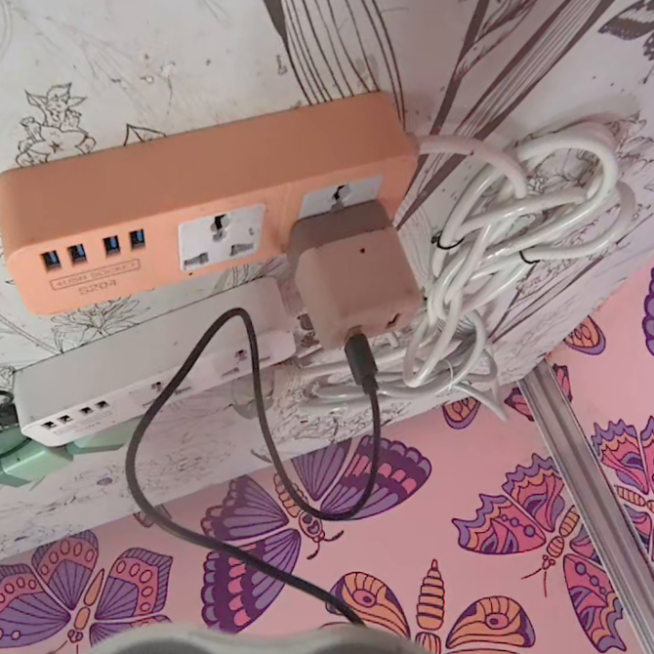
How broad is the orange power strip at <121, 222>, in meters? Approximately 0.053 m.
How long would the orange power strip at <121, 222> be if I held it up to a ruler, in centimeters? It measures roughly 15.4 cm.
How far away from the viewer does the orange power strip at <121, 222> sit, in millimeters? It's roughly 230 mm from the lens.
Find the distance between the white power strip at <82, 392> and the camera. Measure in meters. Somewhere near 0.358 m.
